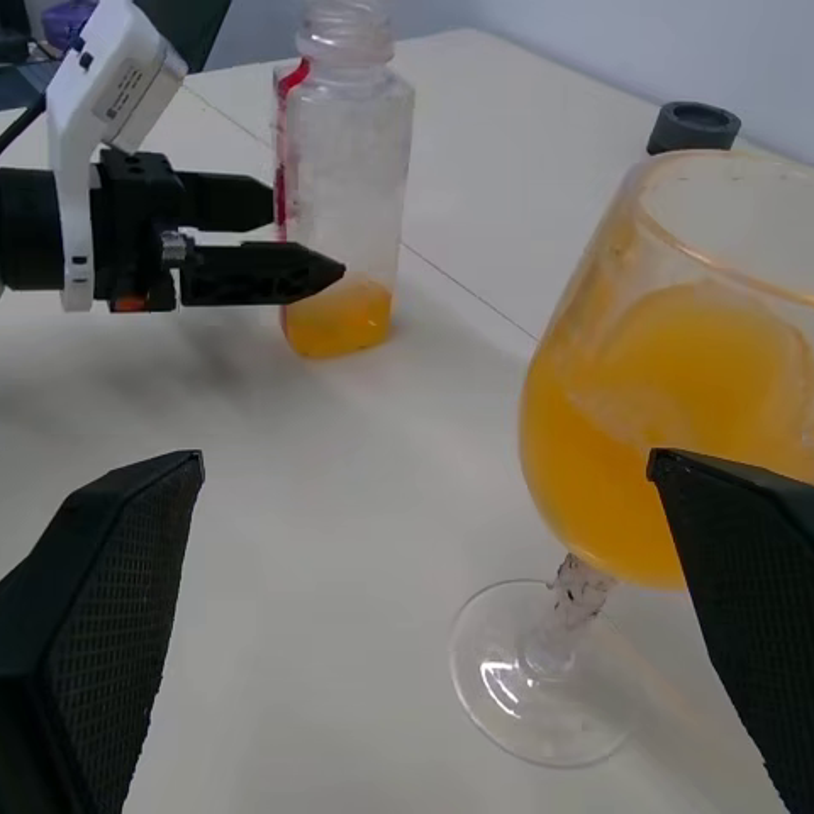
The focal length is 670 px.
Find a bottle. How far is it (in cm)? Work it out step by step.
Location: (343, 134)
Edge pixels: (277, 178), (406, 178)
Apparent size = 406 − 277 = 129 px
Real size ≈ 5.8 cm
Depth = focal length × real size / apparent size = 670 × 5.8 / 129 = 30.1 cm
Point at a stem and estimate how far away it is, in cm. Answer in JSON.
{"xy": [580, 589], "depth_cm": 20.4}
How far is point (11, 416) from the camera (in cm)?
30.2
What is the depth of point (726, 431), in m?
0.126
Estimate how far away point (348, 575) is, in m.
0.256
